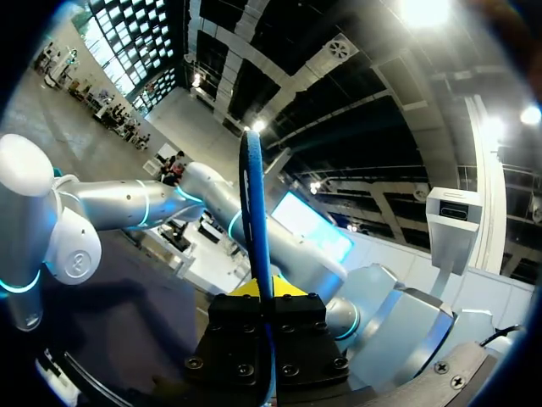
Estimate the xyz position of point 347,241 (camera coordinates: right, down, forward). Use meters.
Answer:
(0.900, 0.383, 1.903)

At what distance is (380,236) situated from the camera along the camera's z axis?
7079mm

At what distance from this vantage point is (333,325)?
14.06 inches

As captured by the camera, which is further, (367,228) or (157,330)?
(367,228)

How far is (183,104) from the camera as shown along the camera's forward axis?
22.784 ft

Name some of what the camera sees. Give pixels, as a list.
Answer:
- insole (253, 212)

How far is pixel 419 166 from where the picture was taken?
3710mm

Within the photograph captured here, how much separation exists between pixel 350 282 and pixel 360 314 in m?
0.132

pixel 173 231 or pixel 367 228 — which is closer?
pixel 173 231

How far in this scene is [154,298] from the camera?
567 mm

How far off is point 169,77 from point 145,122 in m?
2.557

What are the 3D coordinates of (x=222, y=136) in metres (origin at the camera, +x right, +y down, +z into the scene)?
(-2.217, -3.337, 7.769)

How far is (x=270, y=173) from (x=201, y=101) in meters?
5.130

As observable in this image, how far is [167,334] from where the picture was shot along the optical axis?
1.447ft

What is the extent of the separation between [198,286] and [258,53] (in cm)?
622.5

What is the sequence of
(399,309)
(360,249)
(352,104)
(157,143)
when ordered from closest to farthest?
(399,309), (360,249), (352,104), (157,143)

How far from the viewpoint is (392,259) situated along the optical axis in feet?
7.068

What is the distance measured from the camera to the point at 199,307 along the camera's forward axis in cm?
192.3
